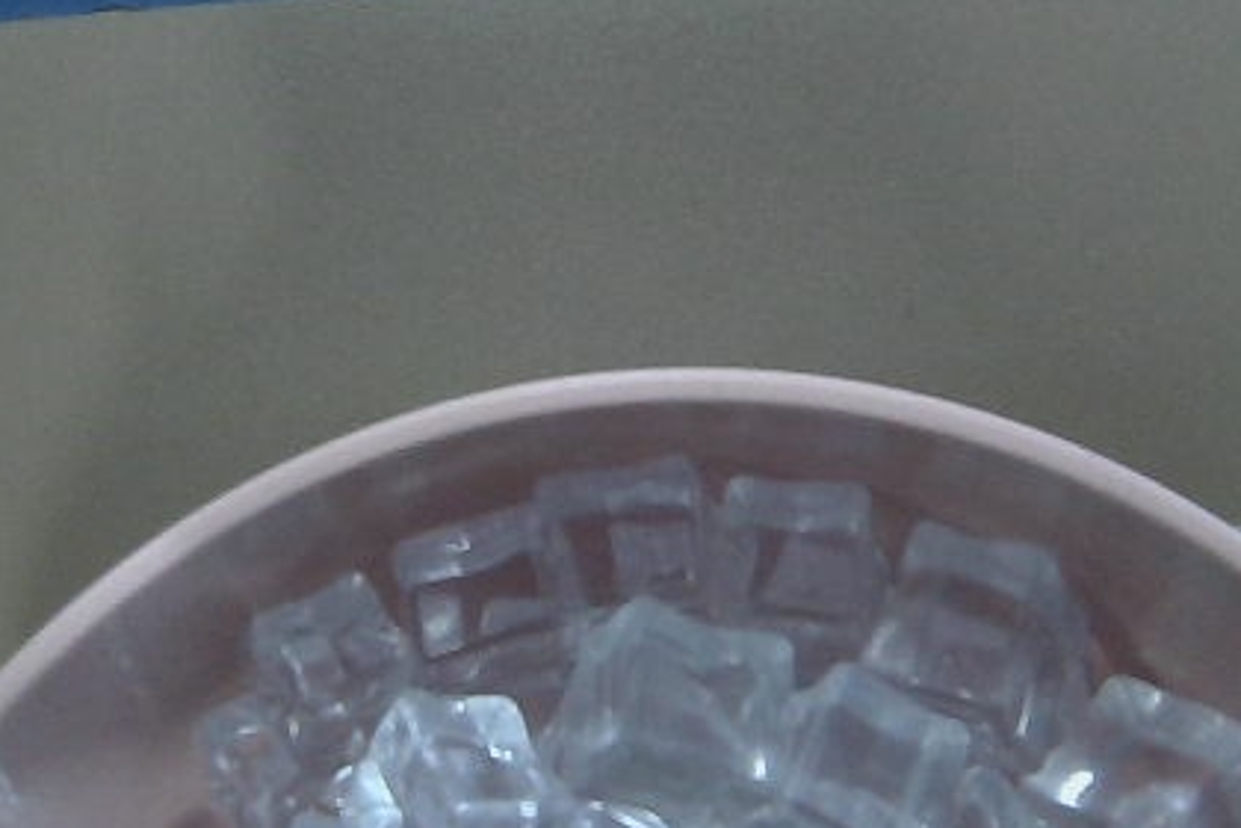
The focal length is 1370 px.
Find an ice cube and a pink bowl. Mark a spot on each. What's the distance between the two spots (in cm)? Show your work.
Ice cube: pixel (663, 725), depth ≈ 18.3 cm
Pink bowl: pixel (60, 785), depth ≈ 17.0 cm
Difference across the image ≈ 7.6 cm
Depth difference = 18.3 − 17.0 = 1.3 cm
Straight-line distance = √(difference across the image² + depth difference²) = √(7.6² + 1.3²) = 7.7 cm
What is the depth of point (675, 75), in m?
0.24
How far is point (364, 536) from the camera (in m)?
0.18
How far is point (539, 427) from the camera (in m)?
0.15
